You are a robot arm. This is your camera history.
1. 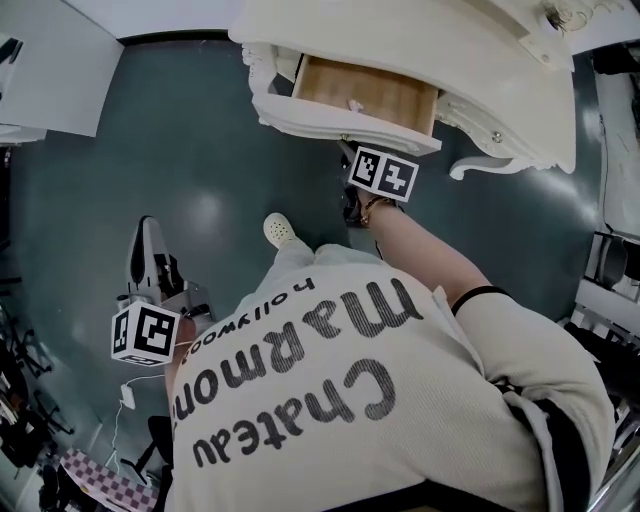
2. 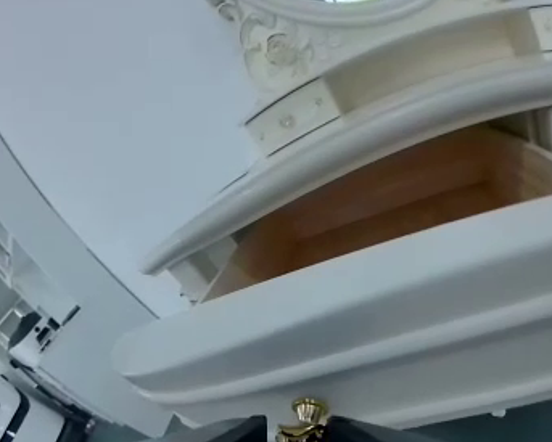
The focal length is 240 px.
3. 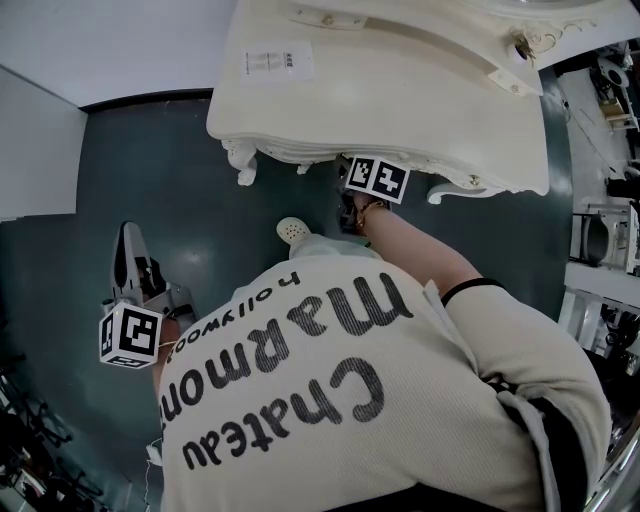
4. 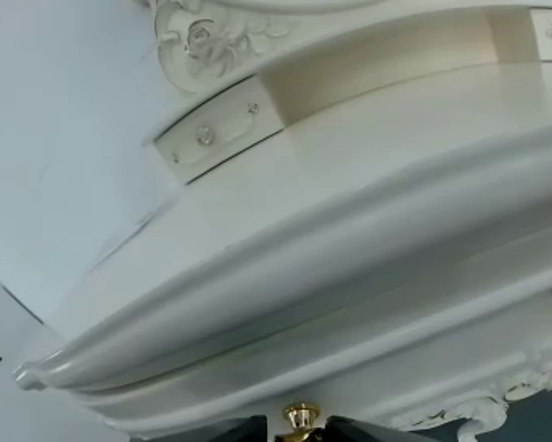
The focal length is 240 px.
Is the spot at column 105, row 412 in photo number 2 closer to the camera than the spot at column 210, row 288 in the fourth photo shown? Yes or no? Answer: No.
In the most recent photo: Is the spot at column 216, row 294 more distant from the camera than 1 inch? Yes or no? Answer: Yes.
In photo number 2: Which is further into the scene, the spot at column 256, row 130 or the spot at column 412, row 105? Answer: spot at column 256, row 130
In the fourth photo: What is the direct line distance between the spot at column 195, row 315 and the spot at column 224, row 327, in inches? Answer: 0.4
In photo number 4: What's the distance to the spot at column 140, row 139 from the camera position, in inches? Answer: 19.3
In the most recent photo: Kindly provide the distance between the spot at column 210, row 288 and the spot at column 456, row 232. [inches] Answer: 2.9
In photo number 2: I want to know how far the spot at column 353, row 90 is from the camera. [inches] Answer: 17.6
